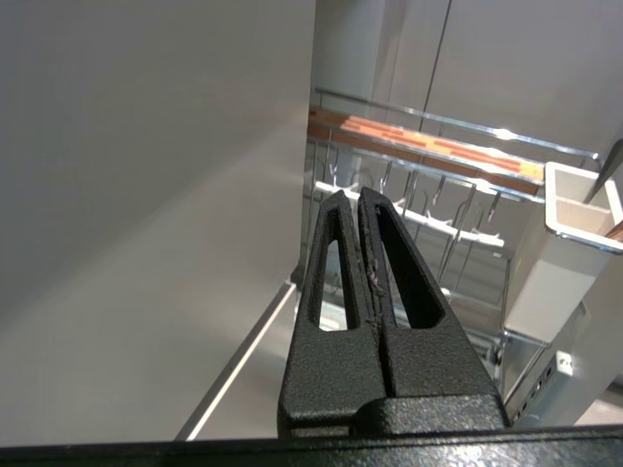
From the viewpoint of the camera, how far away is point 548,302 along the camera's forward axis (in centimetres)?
45.0

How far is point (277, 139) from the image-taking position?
369 millimetres

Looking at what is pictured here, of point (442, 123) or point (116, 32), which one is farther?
point (442, 123)

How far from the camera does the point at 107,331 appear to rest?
0.792 ft

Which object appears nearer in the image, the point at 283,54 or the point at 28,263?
the point at 28,263

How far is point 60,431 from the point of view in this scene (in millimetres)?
231

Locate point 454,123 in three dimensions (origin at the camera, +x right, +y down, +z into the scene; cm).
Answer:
(24.6, -19.0, 71.3)

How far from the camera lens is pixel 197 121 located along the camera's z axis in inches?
10.06

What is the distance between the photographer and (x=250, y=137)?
12.73 inches

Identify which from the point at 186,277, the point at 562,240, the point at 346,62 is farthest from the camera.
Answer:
the point at 346,62

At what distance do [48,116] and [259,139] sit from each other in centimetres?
18.5

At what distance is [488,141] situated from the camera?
0.716 meters

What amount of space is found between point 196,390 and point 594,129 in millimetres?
681

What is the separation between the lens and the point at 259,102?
1.046 ft

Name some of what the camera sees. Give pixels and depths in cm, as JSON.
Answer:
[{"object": "rack", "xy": [430, 145], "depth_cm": 53.5}]

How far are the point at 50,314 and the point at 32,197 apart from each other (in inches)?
2.41

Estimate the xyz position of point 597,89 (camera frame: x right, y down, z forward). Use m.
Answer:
(0.430, -0.217, 0.610)

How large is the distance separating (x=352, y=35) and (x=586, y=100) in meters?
0.375
